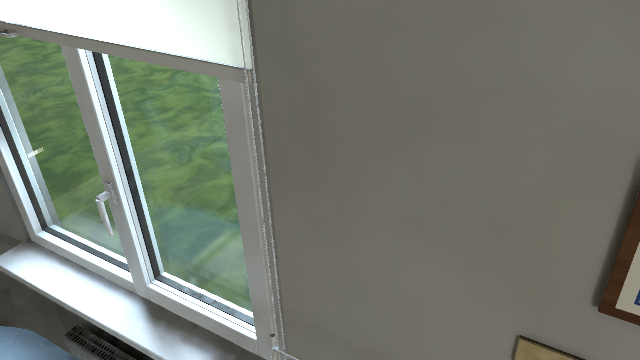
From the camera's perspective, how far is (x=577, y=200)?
749 millimetres

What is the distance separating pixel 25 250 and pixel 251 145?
4.380ft

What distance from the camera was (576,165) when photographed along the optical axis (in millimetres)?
726

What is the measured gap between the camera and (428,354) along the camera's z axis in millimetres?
1075

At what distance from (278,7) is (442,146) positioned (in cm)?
35.3

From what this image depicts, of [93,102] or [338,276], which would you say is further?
[93,102]

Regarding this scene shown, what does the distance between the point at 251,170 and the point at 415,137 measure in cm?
38.6

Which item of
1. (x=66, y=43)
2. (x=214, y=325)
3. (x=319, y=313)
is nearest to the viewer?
(x=66, y=43)

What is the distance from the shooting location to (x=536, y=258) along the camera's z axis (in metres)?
0.831

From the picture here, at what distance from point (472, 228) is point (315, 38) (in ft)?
1.340

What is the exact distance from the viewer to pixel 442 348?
104.5cm

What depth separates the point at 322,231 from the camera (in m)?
1.067

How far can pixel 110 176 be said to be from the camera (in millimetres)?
1396

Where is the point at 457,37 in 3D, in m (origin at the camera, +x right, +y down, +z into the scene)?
(0.193, -0.200, 0.729)

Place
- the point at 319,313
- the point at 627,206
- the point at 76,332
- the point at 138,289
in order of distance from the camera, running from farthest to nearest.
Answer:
the point at 76,332, the point at 138,289, the point at 319,313, the point at 627,206

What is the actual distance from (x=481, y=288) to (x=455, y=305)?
2.93 inches

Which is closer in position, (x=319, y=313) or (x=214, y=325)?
(x=319, y=313)

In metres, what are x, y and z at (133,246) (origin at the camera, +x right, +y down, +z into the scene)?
(-0.544, 0.194, 1.517)

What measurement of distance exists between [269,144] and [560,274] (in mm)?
566

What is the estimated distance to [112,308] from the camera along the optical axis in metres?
1.662

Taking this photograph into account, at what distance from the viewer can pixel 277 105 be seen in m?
0.967

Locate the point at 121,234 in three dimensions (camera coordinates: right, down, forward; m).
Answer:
(-0.580, 0.159, 1.521)

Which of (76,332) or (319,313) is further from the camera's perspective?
(76,332)
